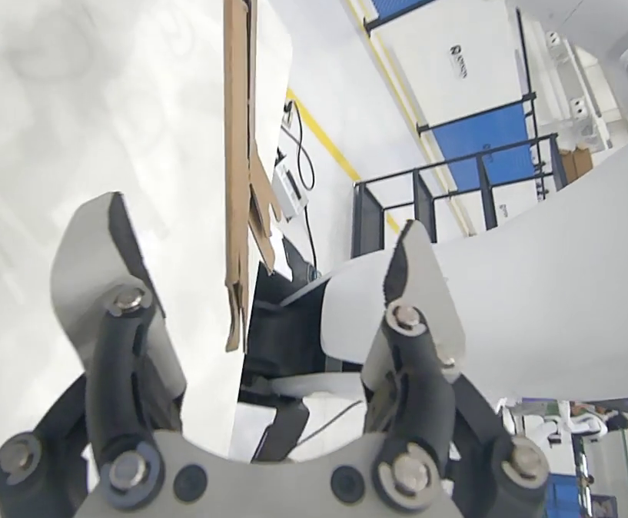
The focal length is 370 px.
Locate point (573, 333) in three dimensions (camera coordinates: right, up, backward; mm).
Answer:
(245, -70, -372)

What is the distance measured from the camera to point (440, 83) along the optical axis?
11.840 feet

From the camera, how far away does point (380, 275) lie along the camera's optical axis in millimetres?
565

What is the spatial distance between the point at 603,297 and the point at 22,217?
0.478m

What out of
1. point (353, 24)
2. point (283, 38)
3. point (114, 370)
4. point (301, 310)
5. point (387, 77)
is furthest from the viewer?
point (387, 77)

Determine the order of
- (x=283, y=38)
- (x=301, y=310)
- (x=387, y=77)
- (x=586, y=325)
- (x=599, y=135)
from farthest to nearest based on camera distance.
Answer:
(x=599, y=135) > (x=387, y=77) > (x=301, y=310) > (x=283, y=38) > (x=586, y=325)

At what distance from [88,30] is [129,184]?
0.475ft

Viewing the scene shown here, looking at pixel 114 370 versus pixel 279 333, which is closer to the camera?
pixel 114 370

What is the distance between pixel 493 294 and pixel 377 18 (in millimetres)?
3347

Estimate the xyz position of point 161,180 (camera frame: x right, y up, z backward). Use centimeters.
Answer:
(-15.4, 7.9, -35.1)

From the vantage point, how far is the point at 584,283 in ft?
1.189

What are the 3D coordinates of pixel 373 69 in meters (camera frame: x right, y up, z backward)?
(0.521, 1.640, -3.105)

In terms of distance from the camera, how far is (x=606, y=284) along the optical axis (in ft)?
1.127

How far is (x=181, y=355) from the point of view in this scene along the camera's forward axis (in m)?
0.351

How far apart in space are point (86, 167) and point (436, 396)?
30.9cm

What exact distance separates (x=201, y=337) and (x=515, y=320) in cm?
33.5

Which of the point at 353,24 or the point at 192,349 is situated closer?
the point at 192,349

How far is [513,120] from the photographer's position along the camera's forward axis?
376.6 cm

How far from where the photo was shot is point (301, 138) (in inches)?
71.91

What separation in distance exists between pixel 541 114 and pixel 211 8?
440.9cm

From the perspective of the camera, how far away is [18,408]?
0.724ft

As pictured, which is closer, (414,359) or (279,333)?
(414,359)

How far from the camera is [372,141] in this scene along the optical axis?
278.0cm
